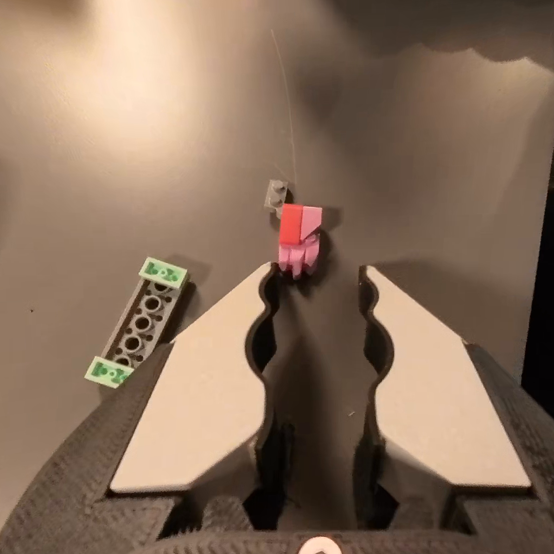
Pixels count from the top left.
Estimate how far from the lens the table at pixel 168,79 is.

About 19 cm.

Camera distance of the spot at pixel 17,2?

About 21 cm.

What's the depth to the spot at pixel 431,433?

About 7 cm.

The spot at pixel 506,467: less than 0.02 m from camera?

Nope.

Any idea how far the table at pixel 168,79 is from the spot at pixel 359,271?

About 13 cm.

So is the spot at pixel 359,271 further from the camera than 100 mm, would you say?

Yep.

